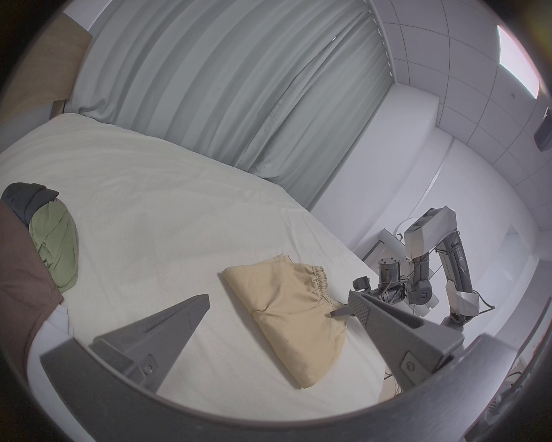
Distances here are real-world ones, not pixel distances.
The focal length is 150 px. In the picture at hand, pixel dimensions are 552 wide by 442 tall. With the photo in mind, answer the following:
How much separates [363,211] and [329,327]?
214.9 cm

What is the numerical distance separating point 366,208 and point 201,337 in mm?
2358

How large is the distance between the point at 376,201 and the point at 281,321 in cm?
230.9

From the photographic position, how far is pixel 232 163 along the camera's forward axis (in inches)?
48.13

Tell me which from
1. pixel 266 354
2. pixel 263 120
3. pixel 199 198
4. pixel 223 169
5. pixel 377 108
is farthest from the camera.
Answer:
pixel 377 108

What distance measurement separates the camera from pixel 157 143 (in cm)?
65.0

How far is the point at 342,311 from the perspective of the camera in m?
0.28

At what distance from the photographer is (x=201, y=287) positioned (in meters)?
0.23

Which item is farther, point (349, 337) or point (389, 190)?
point (389, 190)

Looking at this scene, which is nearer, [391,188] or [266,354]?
[266,354]

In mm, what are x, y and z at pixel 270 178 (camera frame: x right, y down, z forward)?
(-62, -453, 1550)

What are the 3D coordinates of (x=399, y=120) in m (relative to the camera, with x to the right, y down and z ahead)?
(1.873, -1.532, 1.577)

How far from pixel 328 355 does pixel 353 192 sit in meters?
2.19

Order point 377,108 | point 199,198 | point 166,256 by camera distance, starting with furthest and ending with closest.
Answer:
1. point 377,108
2. point 199,198
3. point 166,256

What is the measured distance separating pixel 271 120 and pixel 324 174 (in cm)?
112.7

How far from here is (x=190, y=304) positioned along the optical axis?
0.229 feet

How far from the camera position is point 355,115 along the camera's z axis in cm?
152.5

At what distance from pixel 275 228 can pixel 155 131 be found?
98.9cm

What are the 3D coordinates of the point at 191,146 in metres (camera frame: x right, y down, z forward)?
(-0.612, -0.544, 0.917)

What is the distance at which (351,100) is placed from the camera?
1335 mm

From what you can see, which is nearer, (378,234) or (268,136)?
(268,136)

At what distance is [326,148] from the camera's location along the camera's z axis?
1.67 meters

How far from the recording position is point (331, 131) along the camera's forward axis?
1.52 metres
